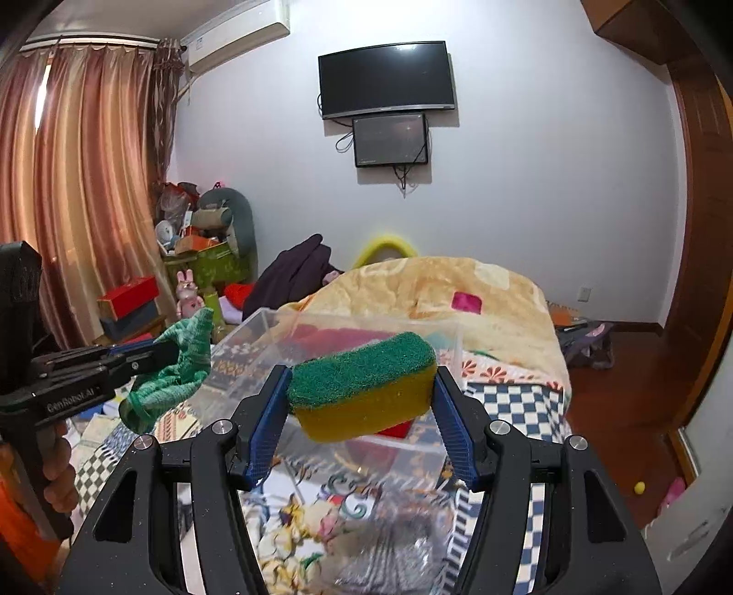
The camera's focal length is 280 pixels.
- Depth reading at the spot at pixel 466,520?
a) 2.3 inches
b) 6.4 inches
c) 3.9 inches
d) 10.7 inches
- b
- Need depth of the spot at pixel 244,224 from the camera.
a) 66.3 inches
b) 235.7 inches
c) 125.0 inches
d) 35.2 inches
- a
- How far back from the lens is the spot at pixel 420,80?
a) 22.0 inches
b) 43.8 inches
c) 5.6 inches
d) 11.1 inches
- b
- I need to know which of the spot at pixel 219,358 and the spot at pixel 341,224 is farther from the camera.
a) the spot at pixel 341,224
b) the spot at pixel 219,358
- a
- From where the camera sits, does the spot at pixel 264,429 lie nearer than the spot at pixel 544,283?
a) No
b) Yes
- b
- Say how far the spot at pixel 244,224 is from the spot at pixel 341,224.
a) 14.1 inches
b) 25.2 inches
- b
- What distance is there between the spot at pixel 420,80 and the spot at pixel 219,358?
a) 61.2 inches
b) 15.9 inches
c) 31.2 inches
- a
